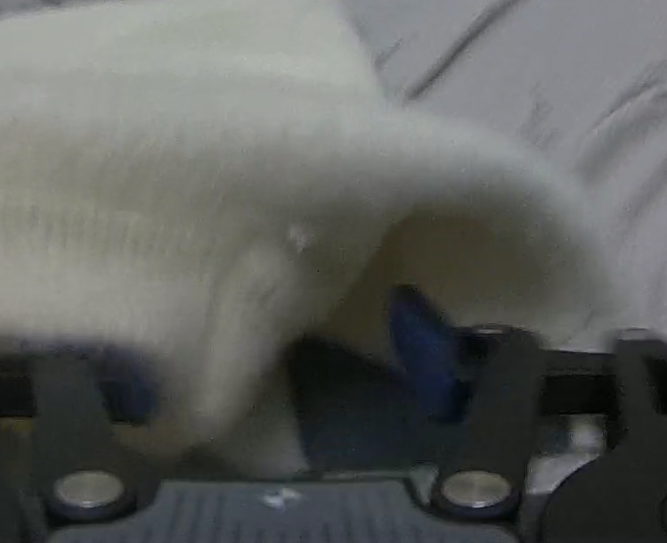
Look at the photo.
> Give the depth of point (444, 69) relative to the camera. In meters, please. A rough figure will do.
0.40 m
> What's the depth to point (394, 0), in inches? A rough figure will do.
20 in
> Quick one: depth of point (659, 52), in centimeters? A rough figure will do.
38 cm
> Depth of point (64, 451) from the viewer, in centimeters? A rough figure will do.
6 cm
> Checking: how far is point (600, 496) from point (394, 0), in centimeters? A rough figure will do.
51 cm
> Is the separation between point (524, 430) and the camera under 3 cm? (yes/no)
No
